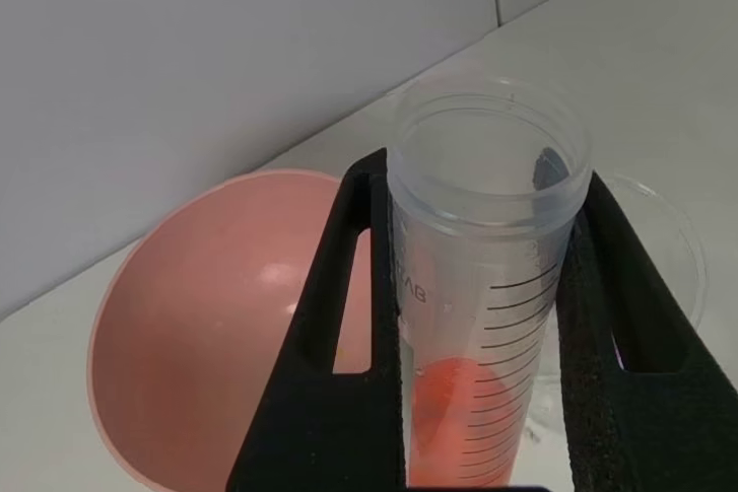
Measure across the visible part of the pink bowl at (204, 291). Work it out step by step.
Real size ≈ 14.0 cm
Edges: (135, 477), (247, 175)
Size in the image = sqrt((247 - 135)^2 + (477 - 175)^2) = 322 px
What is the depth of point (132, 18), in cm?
30.8
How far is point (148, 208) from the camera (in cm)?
39.8
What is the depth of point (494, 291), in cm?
10.6
